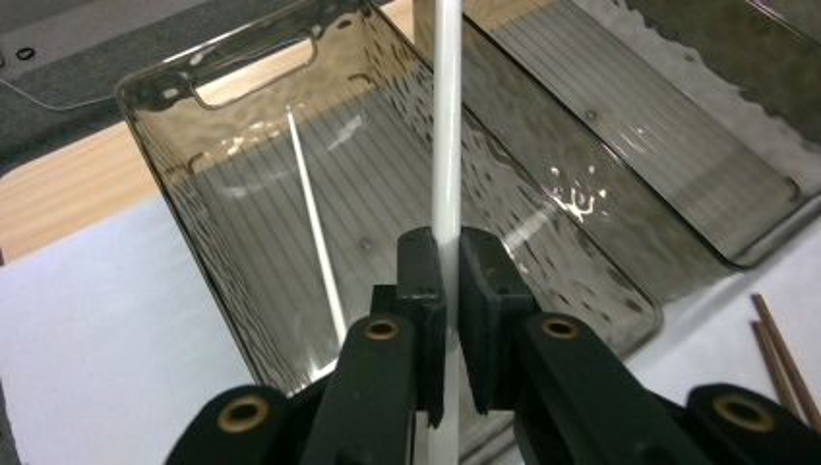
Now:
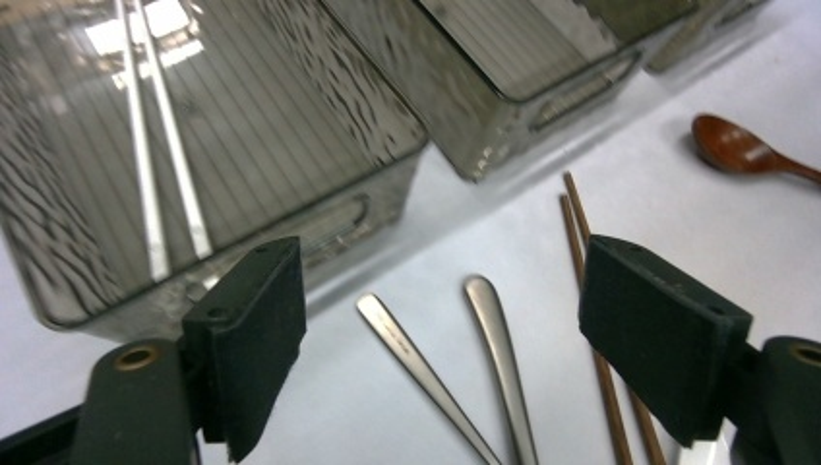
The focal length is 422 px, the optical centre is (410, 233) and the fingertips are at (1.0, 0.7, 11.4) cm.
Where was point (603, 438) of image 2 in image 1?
out of view
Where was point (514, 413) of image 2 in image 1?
out of view
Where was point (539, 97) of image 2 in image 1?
[754, 249]
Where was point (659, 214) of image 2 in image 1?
out of view
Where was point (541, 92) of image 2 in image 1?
[754, 242]
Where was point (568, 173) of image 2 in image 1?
[758, 295]
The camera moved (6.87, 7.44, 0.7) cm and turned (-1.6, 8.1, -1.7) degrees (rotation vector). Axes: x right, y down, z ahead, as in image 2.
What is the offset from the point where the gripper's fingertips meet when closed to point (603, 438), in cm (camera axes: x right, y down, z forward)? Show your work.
Same point in image 1: out of view, so can't triangulate
Estimated depth ≈ 21.6 cm
Right of the camera ≈ 10.0 cm
Down from the camera ≈ 10.6 cm
Offset = (right, down, depth) - fingertips = (10.0, 10.6, 21.6) - (1.0, 0.7, 11.4) = (9.0, 9.9, 10.2) cm
Between the fingers? no
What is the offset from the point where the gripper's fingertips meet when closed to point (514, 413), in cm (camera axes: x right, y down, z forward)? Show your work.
Same point in image 1: out of view, so can't triangulate
Estimated depth ≈ 20.8 cm
Right of the camera = (x - centre x) × depth / focal length = (514 - 410) × 20.8 / 422 = 5.1 cm
Down from the camera = (y - centre y) × depth / focal length = (413 - 233) × 20.8 / 422 = 8.9 cm
Offset = (right, down, depth) - fingertips = (5.1, 8.9, 20.8) - (1.0, 0.7, 11.4) = (4.1, 8.2, 9.4) cm
Between the fingers? no
